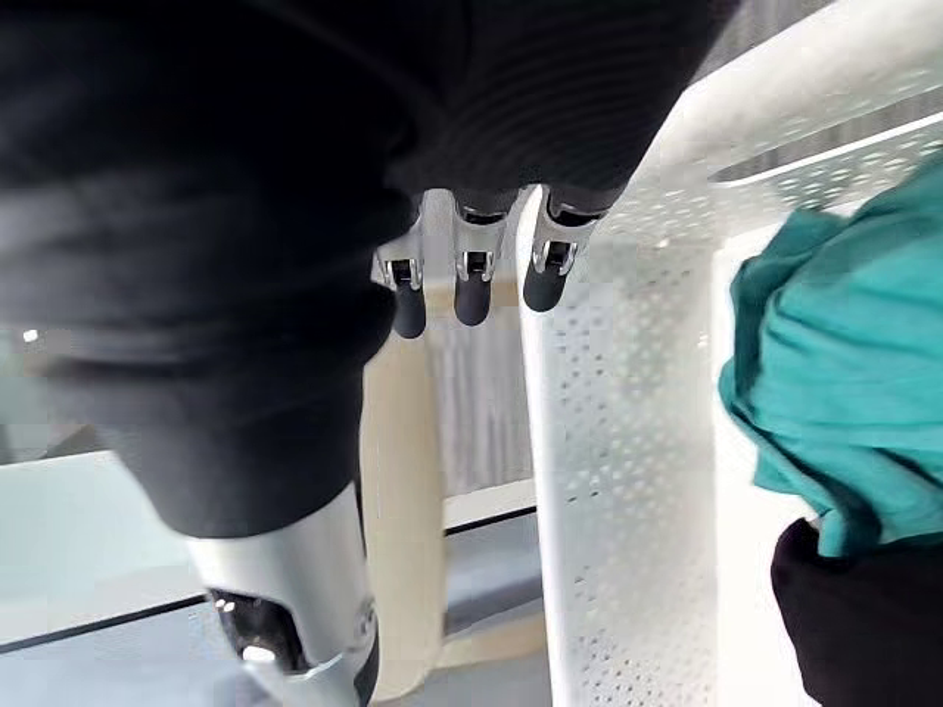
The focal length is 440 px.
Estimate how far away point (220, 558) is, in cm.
6.1
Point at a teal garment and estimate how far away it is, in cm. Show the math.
Pixel: (833, 374)
Opposite edges: (831, 215), (831, 556)
Size in the image = 556 − 215 = 341 px
Real size ≈ 16.3 cm
Distance = focal length × real size / size in the image = 440 × 16.3 / 341 = 21.0 cm
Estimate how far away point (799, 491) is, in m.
0.230
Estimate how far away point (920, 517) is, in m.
0.182
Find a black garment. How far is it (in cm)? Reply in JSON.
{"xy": [862, 619], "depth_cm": 19.3}
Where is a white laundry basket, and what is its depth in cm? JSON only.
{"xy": [659, 533], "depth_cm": 29.1}
